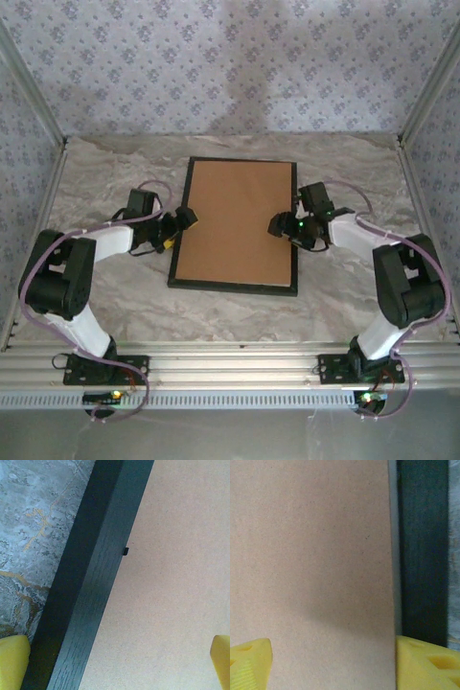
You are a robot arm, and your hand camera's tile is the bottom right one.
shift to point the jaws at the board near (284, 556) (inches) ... left 1.3; up 1.1
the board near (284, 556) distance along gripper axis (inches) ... 2.3
